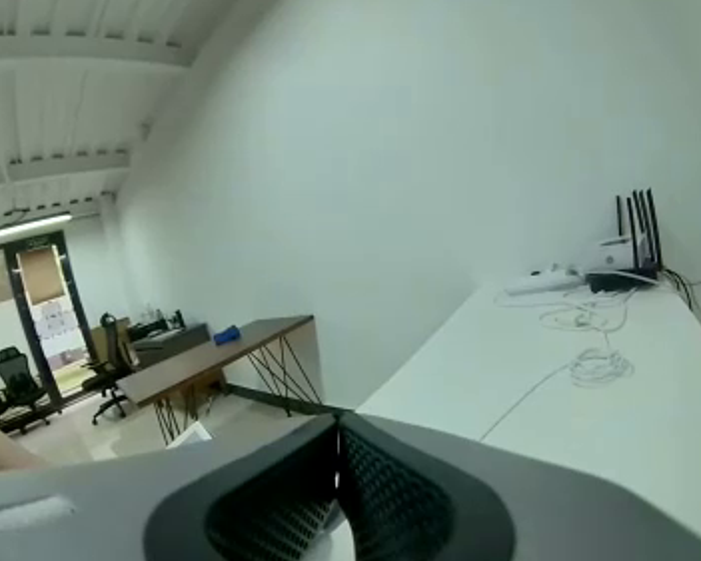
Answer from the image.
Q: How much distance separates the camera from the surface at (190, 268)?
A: It's roughly 235 cm from the lens.
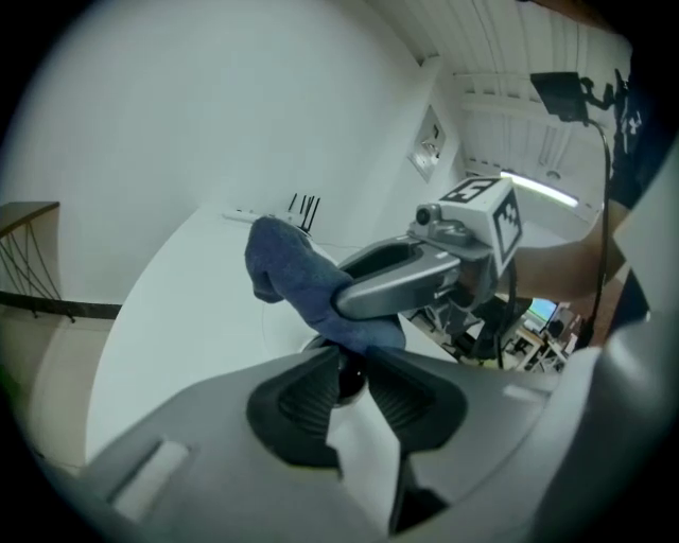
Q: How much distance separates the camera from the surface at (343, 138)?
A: It's roughly 89 cm from the lens.
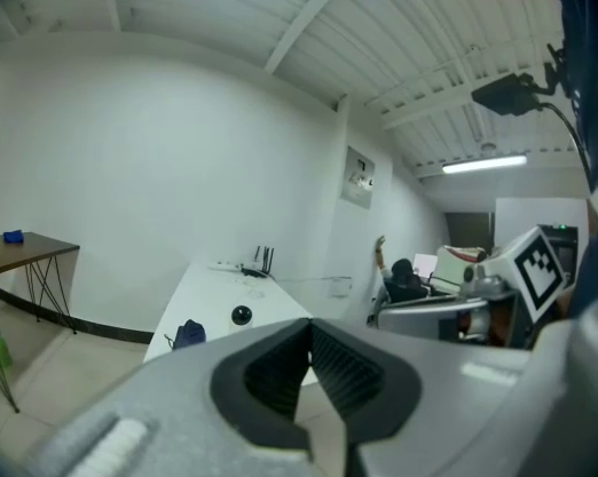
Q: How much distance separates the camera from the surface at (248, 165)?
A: It's roughly 132 cm from the lens.
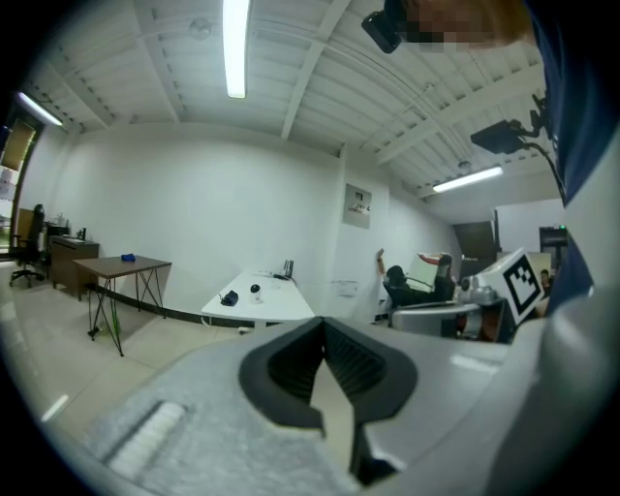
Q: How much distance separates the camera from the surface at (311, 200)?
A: It's roughly 192 cm from the lens.
